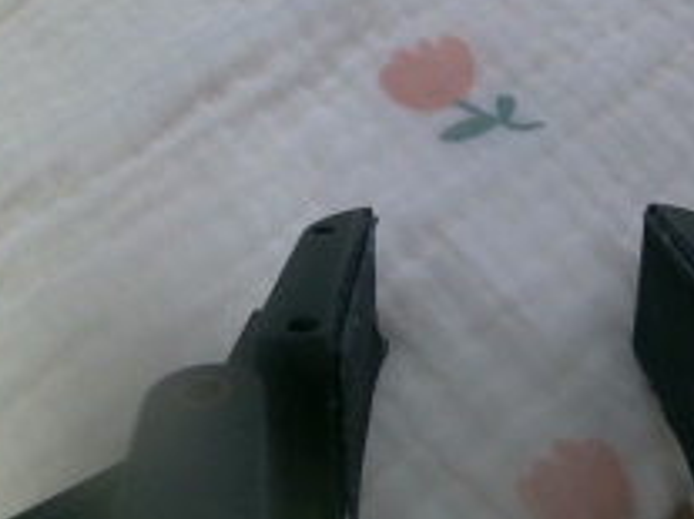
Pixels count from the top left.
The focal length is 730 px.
Query: how far is the spot at pixel column 618, row 447 from the cloth located at column 239, row 125 in real life
In centimetres, please. Leave out the unit.
Result: 8.2
Query: The cloth located at column 239, row 125 is how far from the camera (centimetres)? Leave out the unit.
Result: 13.0
Query: Which is more close to camera, the spot at pixel column 618, row 447 or the spot at pixel column 236, row 239?
Result: spot at pixel column 618, row 447
